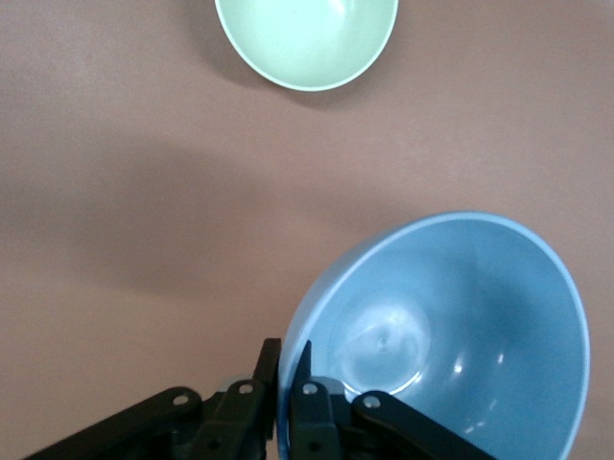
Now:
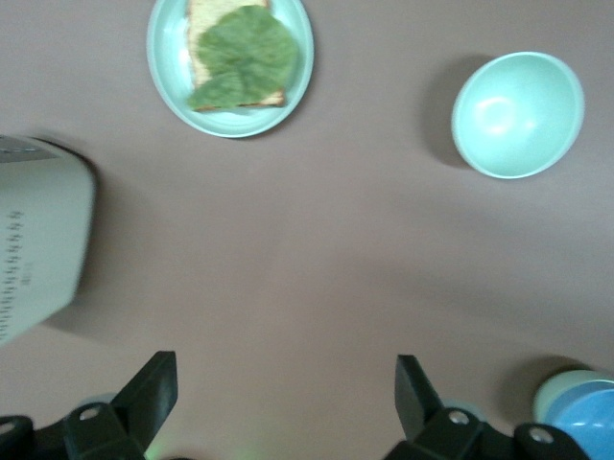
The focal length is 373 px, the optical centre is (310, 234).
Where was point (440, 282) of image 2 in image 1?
[249, 260]
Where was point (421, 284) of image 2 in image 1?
[221, 265]
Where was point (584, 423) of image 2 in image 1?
hidden
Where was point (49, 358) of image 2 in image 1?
out of view
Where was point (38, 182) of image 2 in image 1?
out of view
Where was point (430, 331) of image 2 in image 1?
[244, 330]
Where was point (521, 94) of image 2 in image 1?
out of view
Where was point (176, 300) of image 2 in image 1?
out of view
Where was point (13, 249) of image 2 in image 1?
out of view
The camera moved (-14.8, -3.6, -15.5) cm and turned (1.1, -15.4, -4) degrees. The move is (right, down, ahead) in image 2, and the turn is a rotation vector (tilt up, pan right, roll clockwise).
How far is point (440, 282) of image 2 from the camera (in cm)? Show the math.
Match in image 1: (249, 260)
Lens distortion: small
Corrected for the turn = (249, 260) rotated by (-1.1, 15.4, 4) degrees = (348, 266)
Parallax in x = 348 - 440 = -92 px
Pixels from centre = 348 - 310 = 38 px
Depth = (focal length * move right - pixels from centre * move ahead) / parallax = (373 * (-14.8) - 38 * (-15.5)) / (-92) = (-5520.4 - (-589)) / (-92) = -4931.4 / (-92) = 53.6 cm
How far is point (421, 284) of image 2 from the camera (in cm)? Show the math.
Match in image 1: (221, 265)
Lens distortion: small
Corrected for the turn = (221, 265) rotated by (-1.1, 15.4, 4) degrees = (321, 269)
Parallax in x = 321 - 421 = -100 px
Pixels from centre = 321 - 310 = 11 px
Depth = (focal length * move right - pixels from centre * move ahead) / parallax = (373 * (-14.8) - 11 * (-15.5)) / (-100) = (-5520.4 - (-170.5)) / (-100) = -5349.9 / (-100) = 53.5 cm
